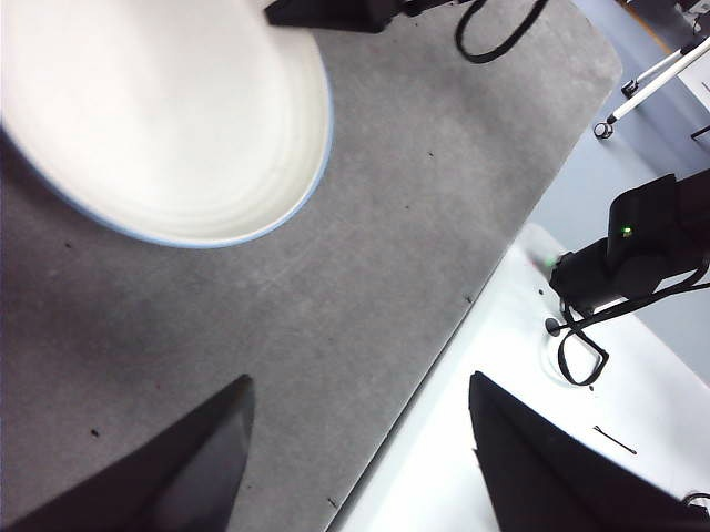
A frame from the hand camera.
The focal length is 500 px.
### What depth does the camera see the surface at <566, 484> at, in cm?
It's 7.4 cm away.

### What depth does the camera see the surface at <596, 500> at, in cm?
It's 7.0 cm away.

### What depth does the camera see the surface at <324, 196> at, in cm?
It's 44.5 cm away.

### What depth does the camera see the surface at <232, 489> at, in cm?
It's 10.7 cm away.

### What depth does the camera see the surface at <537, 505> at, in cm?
It's 8.3 cm away.

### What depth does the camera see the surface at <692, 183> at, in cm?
It's 40.0 cm away.

